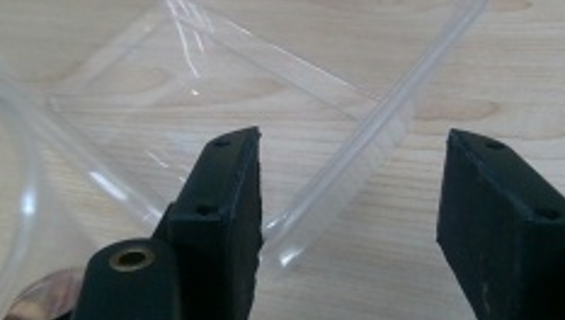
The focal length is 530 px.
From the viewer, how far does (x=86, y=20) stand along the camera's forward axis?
256 millimetres

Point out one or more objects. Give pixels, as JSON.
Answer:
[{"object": "clear plastic tub", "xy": [272, 15]}]

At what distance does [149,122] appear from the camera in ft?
0.702

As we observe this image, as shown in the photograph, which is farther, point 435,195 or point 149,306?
point 435,195

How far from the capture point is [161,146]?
206mm

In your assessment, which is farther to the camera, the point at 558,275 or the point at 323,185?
the point at 323,185

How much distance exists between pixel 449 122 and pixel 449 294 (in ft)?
0.211

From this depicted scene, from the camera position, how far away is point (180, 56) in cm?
23.2

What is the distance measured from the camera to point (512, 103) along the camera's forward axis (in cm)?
19.0

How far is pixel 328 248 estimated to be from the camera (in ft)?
0.565

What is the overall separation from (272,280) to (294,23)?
117 mm

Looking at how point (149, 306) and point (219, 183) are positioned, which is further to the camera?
point (219, 183)

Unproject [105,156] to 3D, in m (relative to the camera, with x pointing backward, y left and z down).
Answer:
(-0.207, 0.069, -0.001)

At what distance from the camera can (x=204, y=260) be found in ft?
0.253

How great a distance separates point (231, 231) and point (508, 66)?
0.162 m

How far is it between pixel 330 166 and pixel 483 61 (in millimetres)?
75

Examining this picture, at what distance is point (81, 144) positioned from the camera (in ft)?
0.691

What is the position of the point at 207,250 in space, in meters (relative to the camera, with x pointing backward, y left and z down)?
(-0.077, 0.011, 0.013)
